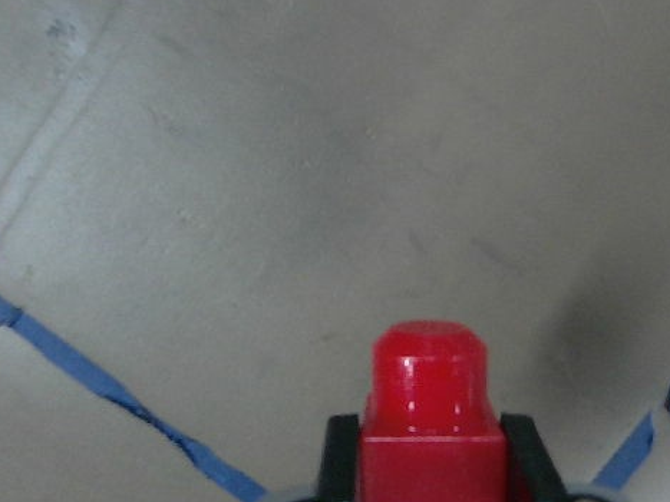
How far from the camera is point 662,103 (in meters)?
0.220

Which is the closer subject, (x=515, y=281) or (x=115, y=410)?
(x=515, y=281)

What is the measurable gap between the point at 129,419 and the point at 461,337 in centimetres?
16.0

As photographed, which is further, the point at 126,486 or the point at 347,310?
the point at 126,486

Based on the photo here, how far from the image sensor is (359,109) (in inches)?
9.23

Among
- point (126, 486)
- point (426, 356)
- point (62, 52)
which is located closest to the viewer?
point (426, 356)

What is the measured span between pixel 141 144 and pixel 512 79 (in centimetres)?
13.5

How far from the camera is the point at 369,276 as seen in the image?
24.3 cm

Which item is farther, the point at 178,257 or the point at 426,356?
the point at 178,257

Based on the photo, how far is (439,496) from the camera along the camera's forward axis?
0.144 meters

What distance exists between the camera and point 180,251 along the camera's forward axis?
251 millimetres

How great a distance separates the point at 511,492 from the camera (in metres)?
0.146

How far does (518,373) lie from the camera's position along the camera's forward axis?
0.790ft

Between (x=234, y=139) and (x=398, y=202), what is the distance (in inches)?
2.49

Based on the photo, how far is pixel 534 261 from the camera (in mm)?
234

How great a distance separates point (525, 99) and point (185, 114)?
0.398 feet

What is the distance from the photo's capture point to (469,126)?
0.230 m

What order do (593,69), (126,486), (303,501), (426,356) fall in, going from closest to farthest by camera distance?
(303,501)
(426,356)
(593,69)
(126,486)

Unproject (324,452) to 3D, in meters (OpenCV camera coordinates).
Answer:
(-0.002, 0.042, 0.141)

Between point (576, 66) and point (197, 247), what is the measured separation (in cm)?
15.0

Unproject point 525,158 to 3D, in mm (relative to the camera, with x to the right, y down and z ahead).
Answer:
(67, -32, 229)

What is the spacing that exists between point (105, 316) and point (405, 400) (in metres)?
0.150

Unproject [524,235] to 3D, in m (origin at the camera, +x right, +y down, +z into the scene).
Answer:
(0.067, -0.005, 0.233)
